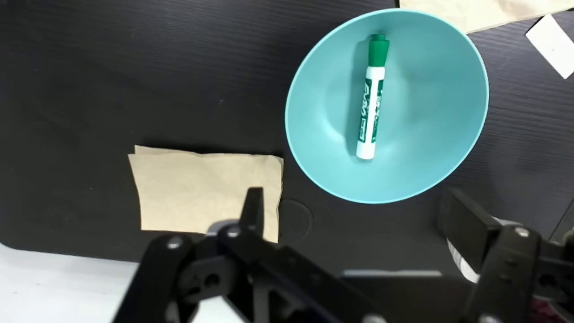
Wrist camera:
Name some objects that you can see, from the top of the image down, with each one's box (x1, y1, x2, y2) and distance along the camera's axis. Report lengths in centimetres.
1. light blue bowl: [285, 9, 489, 204]; 32.8 cm
2. white paper piece: [526, 15, 574, 79]; 31.9 cm
3. green marker: [356, 34, 389, 160]; 28.5 cm
4. folded brown paper: [129, 146, 283, 242]; 36.9 cm

